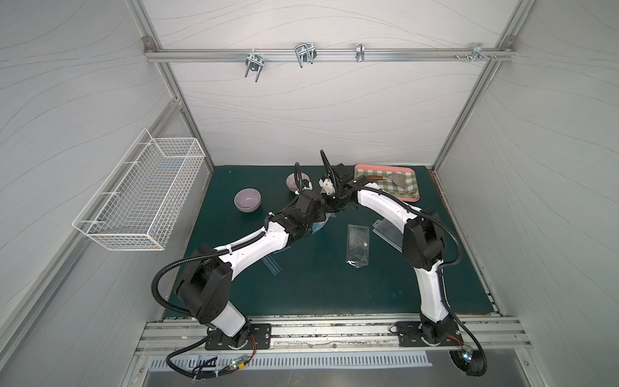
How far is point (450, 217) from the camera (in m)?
1.063
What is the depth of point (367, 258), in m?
0.920
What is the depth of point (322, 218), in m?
0.777
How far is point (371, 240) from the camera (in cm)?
97.6
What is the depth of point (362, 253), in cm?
93.5
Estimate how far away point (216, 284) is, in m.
0.434
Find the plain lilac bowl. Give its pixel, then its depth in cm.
(248, 200), 107.5 cm
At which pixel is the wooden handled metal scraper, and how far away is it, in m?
(398, 179), 1.175 m
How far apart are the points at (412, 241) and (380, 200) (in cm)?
13.9
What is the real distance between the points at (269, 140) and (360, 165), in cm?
48.4
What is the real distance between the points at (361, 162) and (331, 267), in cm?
58.2
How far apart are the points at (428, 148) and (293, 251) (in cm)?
83.6
